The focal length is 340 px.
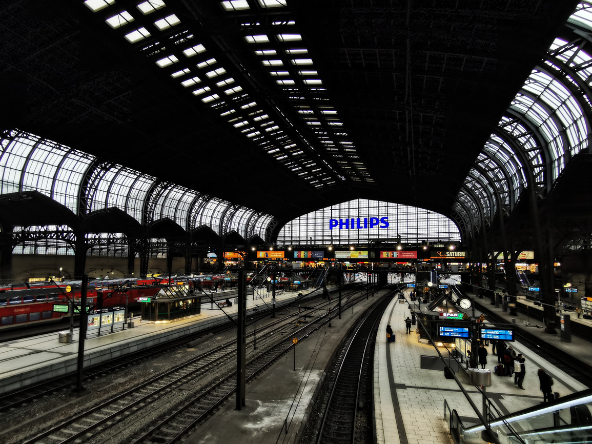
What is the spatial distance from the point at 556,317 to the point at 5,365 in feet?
116

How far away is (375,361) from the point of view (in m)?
19.1

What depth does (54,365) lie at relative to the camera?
14648 mm

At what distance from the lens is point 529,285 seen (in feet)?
143

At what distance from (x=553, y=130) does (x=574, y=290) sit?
2369 centimetres

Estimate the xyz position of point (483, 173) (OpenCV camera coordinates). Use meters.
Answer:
(21.29, -5.40, 38.89)

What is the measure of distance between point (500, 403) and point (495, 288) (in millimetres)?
32940

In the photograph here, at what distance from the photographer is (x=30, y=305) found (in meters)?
23.1

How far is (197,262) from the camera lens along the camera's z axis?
7532 centimetres

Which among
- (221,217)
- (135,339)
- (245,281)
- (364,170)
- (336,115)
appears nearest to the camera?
(245,281)

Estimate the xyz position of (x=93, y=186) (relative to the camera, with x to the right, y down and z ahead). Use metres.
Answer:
(-26.47, -4.50, 44.00)

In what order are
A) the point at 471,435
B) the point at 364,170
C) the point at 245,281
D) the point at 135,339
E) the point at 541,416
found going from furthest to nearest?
the point at 364,170, the point at 135,339, the point at 245,281, the point at 471,435, the point at 541,416

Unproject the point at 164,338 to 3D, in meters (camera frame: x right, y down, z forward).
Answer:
(-8.84, 7.91, 22.04)

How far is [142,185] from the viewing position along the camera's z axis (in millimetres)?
53030

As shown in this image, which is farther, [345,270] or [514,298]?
[345,270]

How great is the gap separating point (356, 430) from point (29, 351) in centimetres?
1690

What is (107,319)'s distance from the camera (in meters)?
22.6

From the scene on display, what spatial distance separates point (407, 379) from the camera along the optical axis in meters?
15.7

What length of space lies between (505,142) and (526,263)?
41874mm

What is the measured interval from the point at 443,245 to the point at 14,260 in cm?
6770

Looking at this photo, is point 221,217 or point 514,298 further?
point 221,217

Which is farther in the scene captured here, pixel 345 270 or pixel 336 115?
pixel 345 270

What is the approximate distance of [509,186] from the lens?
35707mm
